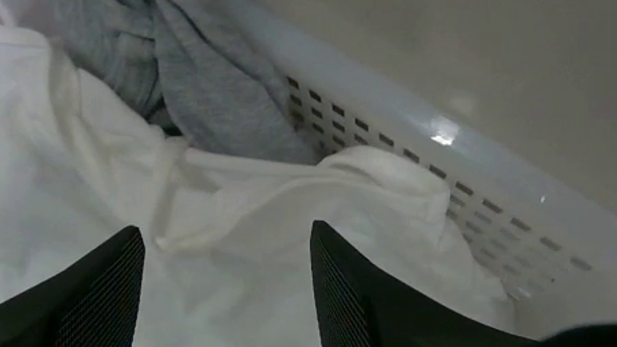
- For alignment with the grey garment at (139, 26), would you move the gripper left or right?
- Left
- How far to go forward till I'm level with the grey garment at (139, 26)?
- 9.5 cm
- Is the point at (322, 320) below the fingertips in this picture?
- Yes
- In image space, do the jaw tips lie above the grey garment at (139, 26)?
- No
